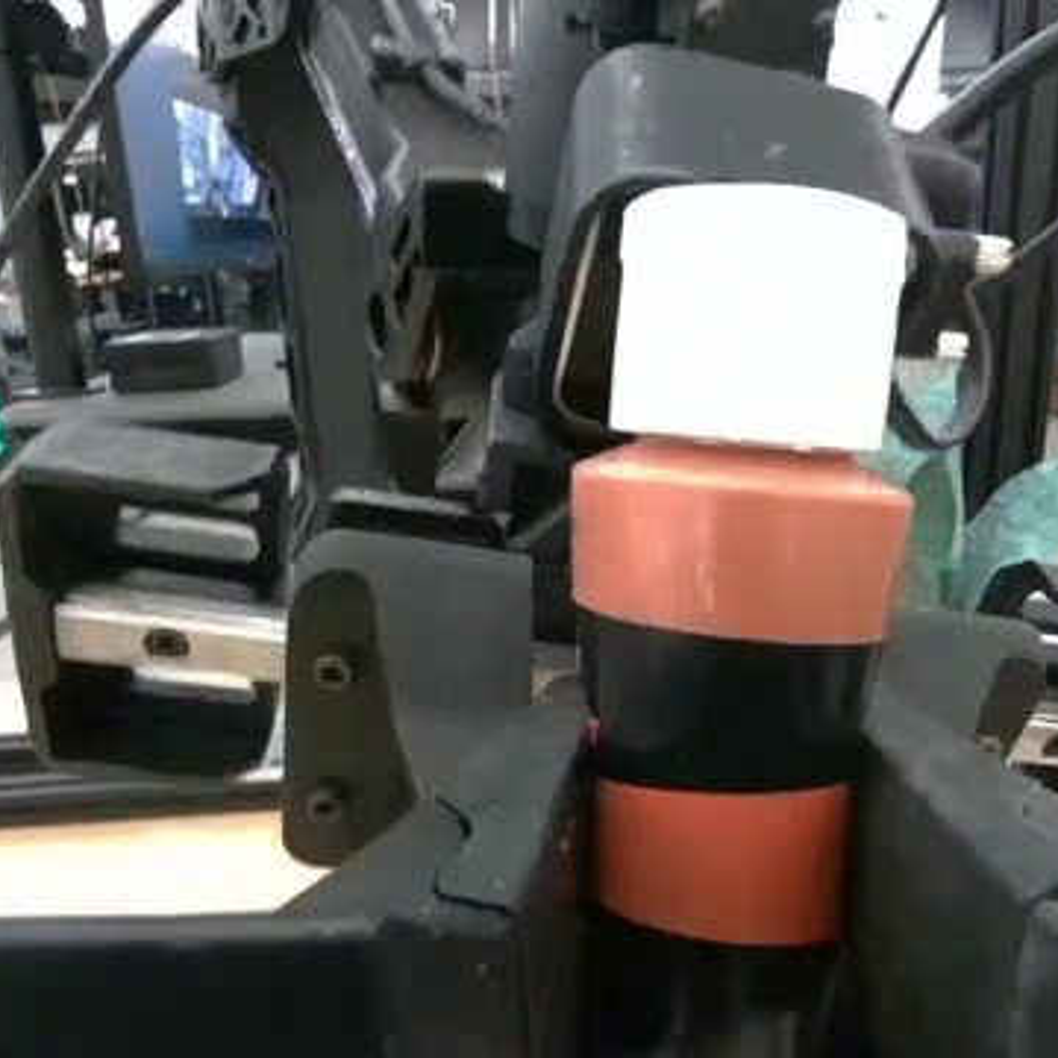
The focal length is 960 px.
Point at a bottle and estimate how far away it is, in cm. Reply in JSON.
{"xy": [739, 530], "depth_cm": 8.0}
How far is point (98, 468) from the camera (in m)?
0.124
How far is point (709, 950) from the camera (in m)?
0.085
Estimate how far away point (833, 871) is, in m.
0.088
